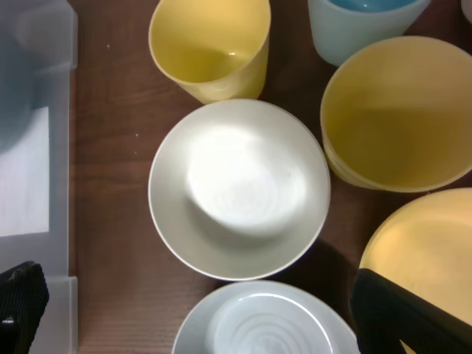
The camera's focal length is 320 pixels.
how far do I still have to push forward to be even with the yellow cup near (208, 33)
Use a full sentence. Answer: Along the gripper's pointing direction, the yellow cup near (208, 33) lies ahead of the fingertips by 7.6 inches.
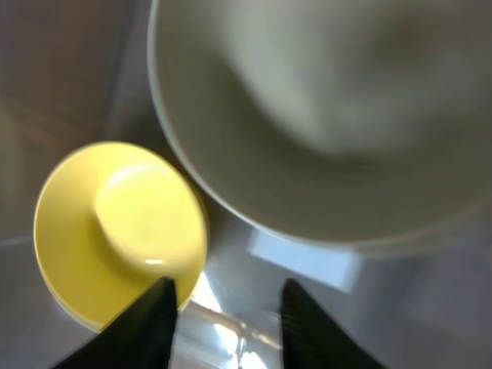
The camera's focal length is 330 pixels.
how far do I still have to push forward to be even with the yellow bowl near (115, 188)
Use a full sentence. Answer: Along the gripper's pointing direction, the yellow bowl near (115, 188) lies ahead of the fingertips by 6.2 inches.
